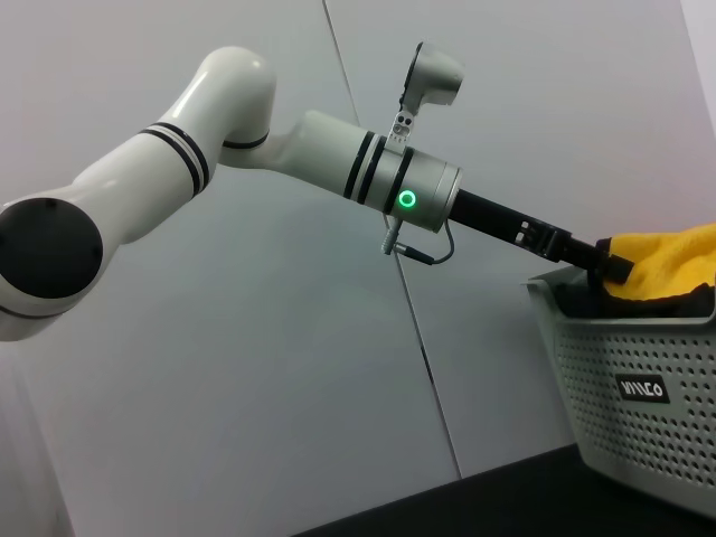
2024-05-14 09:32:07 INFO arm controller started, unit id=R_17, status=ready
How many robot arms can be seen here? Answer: One robot arm.
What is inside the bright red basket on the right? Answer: The basket is grey, not red, and it holds yellow and black fabric.
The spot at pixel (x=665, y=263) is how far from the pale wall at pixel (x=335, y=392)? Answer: roughly 32.5 cm
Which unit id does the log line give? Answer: R_17
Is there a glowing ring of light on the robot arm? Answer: Yes, there is.
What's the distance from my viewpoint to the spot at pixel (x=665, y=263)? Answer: roughly 56.2 cm
